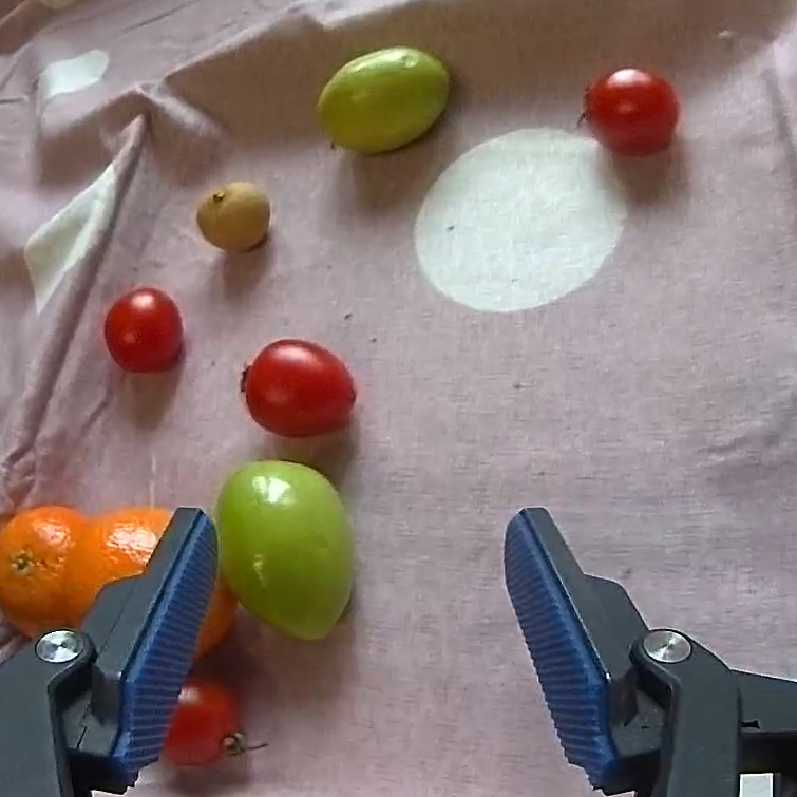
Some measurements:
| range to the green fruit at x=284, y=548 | 6 inches |
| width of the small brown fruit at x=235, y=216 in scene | 1 inch |
